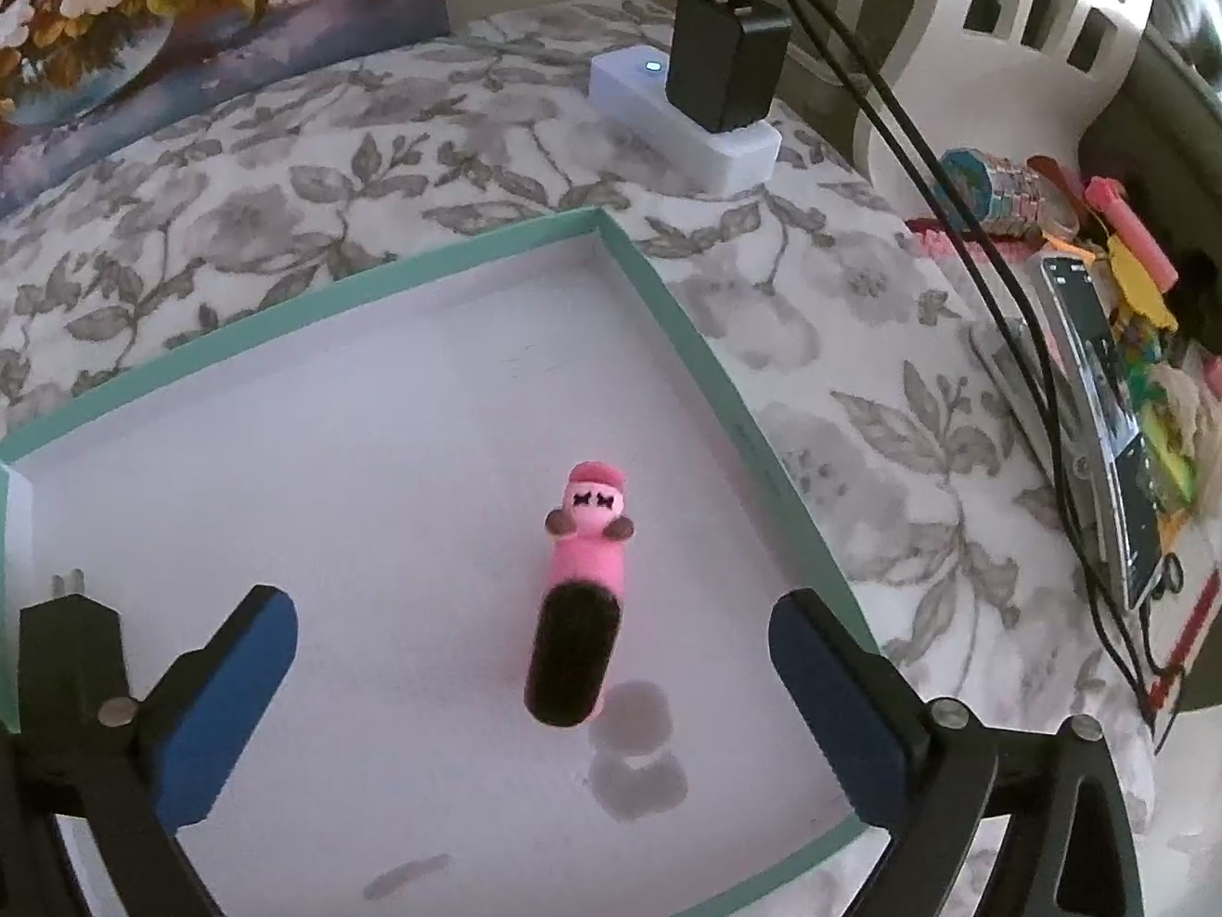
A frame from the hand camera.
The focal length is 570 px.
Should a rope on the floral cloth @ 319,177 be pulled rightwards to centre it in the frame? yes
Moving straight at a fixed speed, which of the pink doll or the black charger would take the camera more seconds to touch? the black charger
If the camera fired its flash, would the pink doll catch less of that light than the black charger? no
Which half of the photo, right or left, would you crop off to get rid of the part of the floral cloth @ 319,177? left
